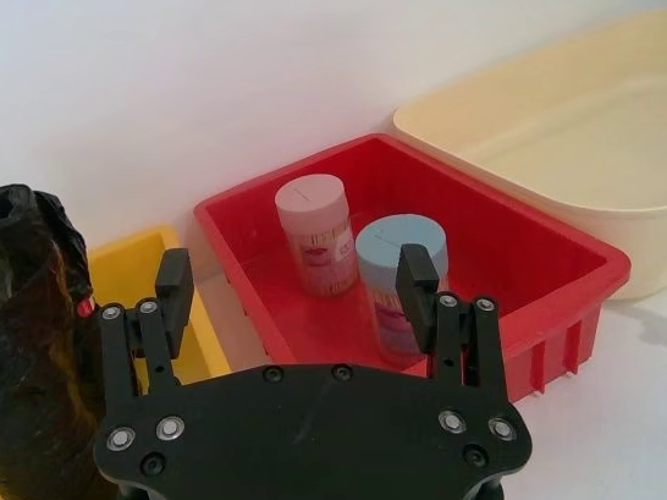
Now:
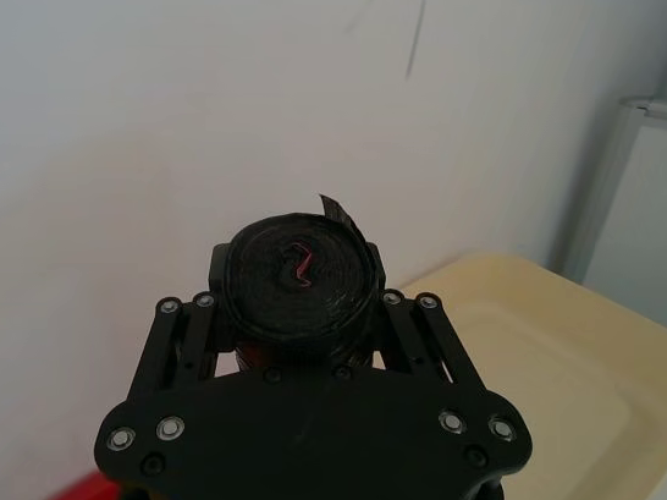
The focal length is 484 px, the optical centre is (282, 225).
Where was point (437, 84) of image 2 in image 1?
out of view
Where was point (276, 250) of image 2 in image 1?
moved
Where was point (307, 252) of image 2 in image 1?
moved
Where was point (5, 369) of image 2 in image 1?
[160, 62]
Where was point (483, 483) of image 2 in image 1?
on the gripper
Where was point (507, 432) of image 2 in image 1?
on the gripper
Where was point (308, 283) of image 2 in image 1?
moved
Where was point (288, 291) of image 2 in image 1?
moved
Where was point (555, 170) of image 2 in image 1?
out of view
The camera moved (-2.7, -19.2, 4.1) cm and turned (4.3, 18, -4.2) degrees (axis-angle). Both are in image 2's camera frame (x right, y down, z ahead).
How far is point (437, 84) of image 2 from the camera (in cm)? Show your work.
In image 1: out of view, so can't triangulate
Depth by eye ≈ 43.8 cm
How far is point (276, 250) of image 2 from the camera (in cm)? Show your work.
In image 1: it moved, so can't triangulate
Depth by eye ≈ 15.0 cm
